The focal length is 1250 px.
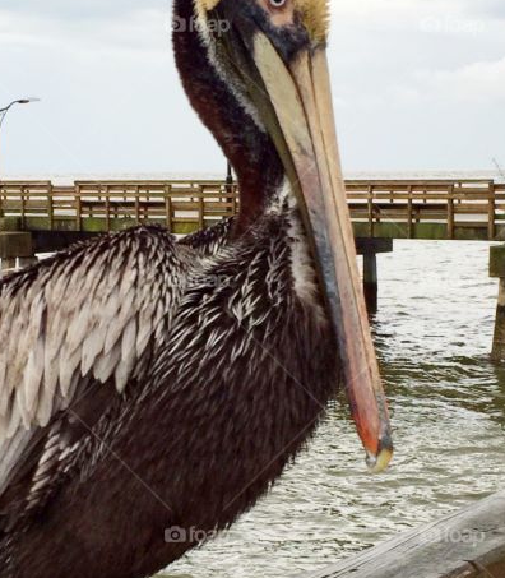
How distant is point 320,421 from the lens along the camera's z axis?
1922 millimetres

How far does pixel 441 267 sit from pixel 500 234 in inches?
1410

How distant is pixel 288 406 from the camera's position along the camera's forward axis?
1.85 metres

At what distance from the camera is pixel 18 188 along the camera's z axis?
28.6 meters

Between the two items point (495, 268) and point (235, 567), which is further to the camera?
point (495, 268)

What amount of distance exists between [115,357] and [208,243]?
0.98 feet

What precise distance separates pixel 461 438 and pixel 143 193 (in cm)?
1145

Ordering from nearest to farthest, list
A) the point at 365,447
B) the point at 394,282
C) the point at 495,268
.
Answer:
the point at 365,447 < the point at 495,268 < the point at 394,282

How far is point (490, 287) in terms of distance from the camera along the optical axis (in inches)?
1677

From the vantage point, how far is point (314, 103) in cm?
189

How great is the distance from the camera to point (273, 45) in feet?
6.21

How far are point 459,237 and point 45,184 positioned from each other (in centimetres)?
1035

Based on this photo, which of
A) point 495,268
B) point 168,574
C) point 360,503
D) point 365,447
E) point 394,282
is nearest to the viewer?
point 365,447

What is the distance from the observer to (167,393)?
5.90 ft

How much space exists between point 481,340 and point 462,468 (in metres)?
11.7

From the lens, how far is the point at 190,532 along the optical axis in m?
1.83

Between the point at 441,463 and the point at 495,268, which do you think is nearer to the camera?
the point at 441,463

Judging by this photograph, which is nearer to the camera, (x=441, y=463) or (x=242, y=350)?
(x=242, y=350)

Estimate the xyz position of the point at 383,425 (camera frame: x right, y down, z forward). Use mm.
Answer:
(170, 178, 1631)

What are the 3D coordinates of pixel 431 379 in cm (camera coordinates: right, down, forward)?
(284, 145, 2004)

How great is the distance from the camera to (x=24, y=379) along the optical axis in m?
1.82

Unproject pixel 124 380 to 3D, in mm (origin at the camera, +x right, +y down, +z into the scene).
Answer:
(-186, 134, 1802)

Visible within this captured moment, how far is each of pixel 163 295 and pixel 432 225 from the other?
21.5 m
